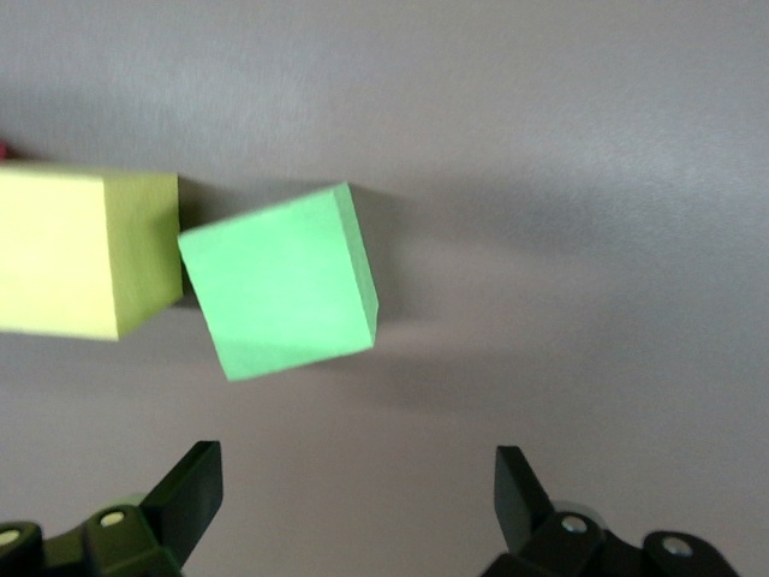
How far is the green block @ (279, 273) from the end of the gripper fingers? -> It measures 0.076 meters.
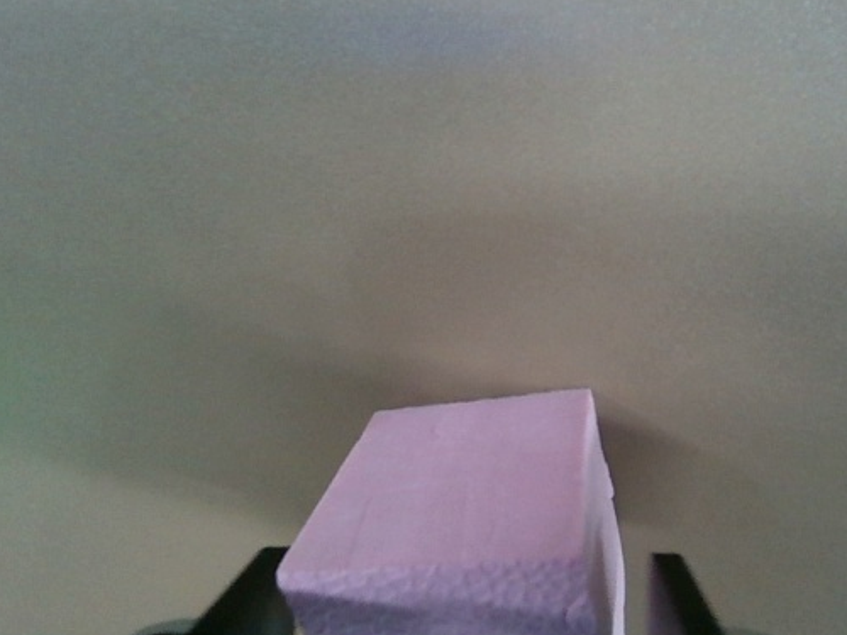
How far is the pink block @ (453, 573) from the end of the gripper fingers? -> It measures 0.055 meters.
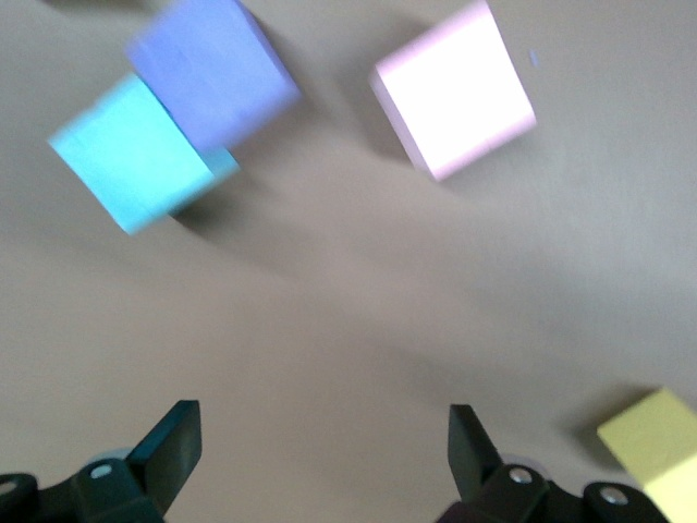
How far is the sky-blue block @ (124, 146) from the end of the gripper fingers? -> It measures 0.176 meters.
